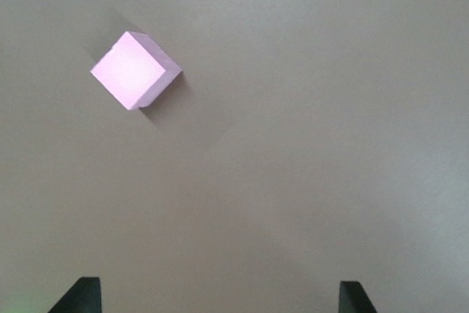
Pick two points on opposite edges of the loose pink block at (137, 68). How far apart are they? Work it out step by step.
Actual size ~ 7.7 cm
Opposite edges: (112, 94), (159, 46)
Size in the image = sqrt((159 - 112)**2 + (94 - 46)**2) = 67 px
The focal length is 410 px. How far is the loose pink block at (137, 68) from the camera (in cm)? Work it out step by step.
Distance = focal length * actual size / size in the image = 410 * 7.7 / 67 = 47.1 cm
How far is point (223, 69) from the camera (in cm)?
47.7
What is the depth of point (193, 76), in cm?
48.3
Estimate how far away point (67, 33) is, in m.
0.49
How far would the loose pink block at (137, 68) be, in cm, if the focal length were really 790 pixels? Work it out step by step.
Distance = focal length * actual size / size in the image = 790 * 7.7 / 67 = 90.8 cm
